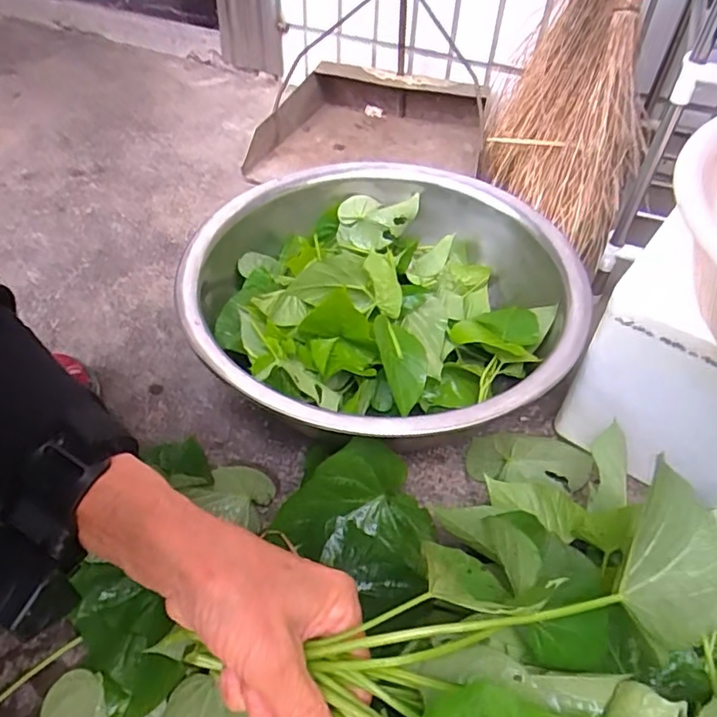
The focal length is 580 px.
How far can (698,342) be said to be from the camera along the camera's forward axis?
41.2cm

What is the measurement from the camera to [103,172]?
85.9cm

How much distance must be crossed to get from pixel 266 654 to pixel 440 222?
1.879 feet

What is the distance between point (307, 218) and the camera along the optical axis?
27.20 inches

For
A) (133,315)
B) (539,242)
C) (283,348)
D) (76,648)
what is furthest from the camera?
(133,315)

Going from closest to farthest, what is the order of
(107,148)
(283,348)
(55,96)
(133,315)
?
1. (283,348)
2. (133,315)
3. (107,148)
4. (55,96)

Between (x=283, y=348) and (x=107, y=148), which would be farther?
(x=107, y=148)

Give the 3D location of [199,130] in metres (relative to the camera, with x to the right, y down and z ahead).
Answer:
(-0.261, -0.375, 0.948)

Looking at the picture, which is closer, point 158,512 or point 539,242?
point 158,512

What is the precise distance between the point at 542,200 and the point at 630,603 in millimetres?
560

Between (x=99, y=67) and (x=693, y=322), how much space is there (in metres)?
1.112

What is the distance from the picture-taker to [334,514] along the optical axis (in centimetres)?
48.0

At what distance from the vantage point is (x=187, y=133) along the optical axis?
0.946m

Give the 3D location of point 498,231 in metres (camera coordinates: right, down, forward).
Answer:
(0.157, -0.142, 0.644)

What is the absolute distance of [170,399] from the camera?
594 millimetres

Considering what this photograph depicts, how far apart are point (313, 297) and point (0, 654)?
383 millimetres

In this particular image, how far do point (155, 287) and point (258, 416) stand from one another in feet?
0.798

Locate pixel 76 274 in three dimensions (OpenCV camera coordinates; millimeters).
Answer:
(-347, -103, 710)

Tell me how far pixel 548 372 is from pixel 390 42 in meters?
0.759

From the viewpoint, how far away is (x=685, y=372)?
436 mm

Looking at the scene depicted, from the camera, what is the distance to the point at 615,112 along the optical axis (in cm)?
64.9

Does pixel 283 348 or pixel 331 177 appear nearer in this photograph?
pixel 283 348

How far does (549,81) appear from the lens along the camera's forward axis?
29.32 inches
